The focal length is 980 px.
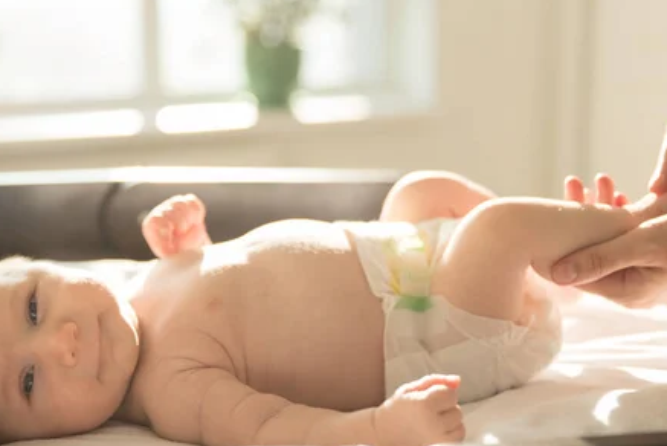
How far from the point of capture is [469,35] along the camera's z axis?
284 centimetres

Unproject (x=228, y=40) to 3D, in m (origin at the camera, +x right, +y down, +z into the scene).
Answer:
(-0.31, -0.54, 2.87)

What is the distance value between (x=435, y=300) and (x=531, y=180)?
1924mm

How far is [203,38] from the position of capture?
2828mm

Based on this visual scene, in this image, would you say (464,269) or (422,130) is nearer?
(464,269)

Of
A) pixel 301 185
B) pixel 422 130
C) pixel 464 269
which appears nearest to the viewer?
pixel 464 269

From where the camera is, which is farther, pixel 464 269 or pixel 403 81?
pixel 403 81

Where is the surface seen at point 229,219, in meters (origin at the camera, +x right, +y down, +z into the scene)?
(-0.17, -0.01, 1.57)

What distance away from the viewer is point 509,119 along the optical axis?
2.94 m

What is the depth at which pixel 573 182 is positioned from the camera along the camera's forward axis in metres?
1.22

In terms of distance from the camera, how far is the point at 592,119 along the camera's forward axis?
283cm

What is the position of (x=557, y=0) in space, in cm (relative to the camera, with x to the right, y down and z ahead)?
(65, -65, 286)

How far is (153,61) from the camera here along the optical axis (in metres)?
2.71

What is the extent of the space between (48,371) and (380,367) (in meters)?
0.38

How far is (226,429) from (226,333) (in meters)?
0.16

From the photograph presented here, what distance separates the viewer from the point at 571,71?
2.85 m

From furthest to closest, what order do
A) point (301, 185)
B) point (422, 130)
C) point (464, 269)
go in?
point (422, 130)
point (301, 185)
point (464, 269)

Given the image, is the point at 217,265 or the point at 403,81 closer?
the point at 217,265

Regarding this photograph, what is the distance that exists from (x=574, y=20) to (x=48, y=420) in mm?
2160

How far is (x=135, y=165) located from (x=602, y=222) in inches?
62.8

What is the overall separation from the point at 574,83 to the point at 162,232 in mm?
1819

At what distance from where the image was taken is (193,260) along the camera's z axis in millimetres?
1252

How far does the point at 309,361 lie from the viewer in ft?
3.70
